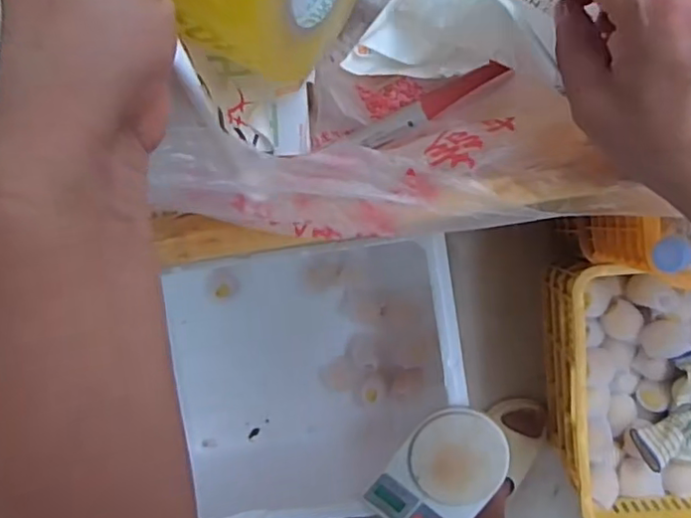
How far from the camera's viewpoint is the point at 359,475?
1254 mm

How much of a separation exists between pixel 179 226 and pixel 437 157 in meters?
0.163

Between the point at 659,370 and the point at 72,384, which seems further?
the point at 659,370

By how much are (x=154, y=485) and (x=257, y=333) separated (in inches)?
39.47

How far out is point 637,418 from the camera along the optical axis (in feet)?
3.220

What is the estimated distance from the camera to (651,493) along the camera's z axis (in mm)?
939

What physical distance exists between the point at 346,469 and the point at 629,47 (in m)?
1.175

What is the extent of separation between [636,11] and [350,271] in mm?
1020

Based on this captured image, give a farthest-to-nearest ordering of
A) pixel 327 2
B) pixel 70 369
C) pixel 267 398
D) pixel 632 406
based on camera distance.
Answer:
pixel 267 398
pixel 632 406
pixel 327 2
pixel 70 369

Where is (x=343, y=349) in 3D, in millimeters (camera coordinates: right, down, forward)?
(0, 188, 1265)

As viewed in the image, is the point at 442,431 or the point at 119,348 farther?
the point at 442,431

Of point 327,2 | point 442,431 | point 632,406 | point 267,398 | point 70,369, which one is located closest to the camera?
point 70,369

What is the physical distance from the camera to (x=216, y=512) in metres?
1.291

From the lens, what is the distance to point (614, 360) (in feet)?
3.147

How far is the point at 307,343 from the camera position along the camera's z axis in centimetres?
126.8

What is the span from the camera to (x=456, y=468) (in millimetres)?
874

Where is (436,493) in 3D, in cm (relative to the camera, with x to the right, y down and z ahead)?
(13.8, 35.2, 89.0)

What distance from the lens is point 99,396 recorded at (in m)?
0.246

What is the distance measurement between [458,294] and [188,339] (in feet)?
1.805

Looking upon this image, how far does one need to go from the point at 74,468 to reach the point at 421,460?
725 mm

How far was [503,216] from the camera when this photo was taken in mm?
295

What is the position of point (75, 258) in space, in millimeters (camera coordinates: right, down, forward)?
(-98, 0, 240)
